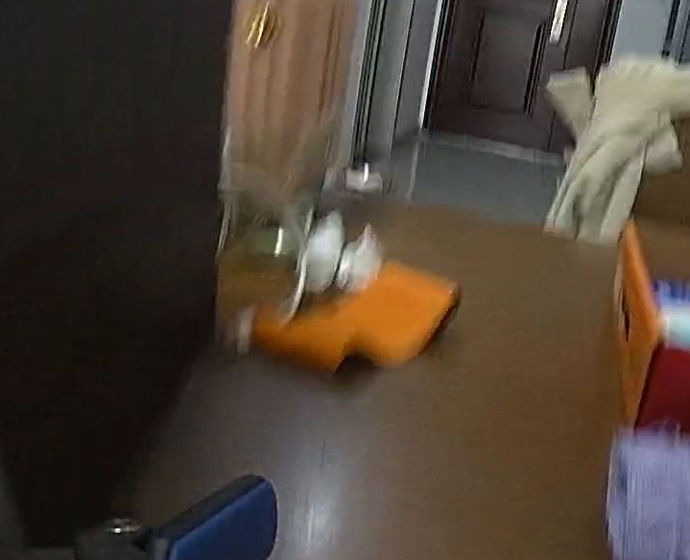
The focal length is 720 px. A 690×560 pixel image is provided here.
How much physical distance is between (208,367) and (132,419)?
8.5cm

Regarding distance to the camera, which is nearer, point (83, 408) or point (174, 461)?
point (83, 408)

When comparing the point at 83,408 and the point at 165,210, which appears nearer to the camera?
the point at 83,408

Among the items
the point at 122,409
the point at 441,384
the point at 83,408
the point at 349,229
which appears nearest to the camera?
the point at 83,408

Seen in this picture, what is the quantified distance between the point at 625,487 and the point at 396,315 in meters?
0.21

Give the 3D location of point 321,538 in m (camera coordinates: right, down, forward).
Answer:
(-0.013, 0.107, 0.287)

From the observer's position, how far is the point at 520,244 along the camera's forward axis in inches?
26.02

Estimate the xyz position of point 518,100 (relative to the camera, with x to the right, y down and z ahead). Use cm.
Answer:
(113.7, -122.4, 462.9)

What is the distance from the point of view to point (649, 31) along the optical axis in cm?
412.9

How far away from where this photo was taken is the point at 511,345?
463 mm

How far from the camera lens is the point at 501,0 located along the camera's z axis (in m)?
4.47

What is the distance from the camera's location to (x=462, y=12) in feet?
15.02

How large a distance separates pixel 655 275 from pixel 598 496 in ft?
0.88

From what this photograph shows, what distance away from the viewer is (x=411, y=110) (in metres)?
4.65

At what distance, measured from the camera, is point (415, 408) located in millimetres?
387

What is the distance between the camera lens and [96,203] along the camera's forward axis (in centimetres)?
26.9

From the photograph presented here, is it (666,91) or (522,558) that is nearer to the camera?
(522,558)

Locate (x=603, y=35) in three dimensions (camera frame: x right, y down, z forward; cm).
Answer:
(163.9, -163.9, 431.6)

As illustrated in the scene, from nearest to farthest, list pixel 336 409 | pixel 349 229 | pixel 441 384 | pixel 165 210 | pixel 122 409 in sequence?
1. pixel 122 409
2. pixel 165 210
3. pixel 336 409
4. pixel 441 384
5. pixel 349 229

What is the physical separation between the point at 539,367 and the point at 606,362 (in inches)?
2.11

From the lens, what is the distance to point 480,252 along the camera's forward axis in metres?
0.63

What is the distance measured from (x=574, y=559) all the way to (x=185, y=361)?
0.23m

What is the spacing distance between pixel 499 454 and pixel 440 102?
4684 millimetres
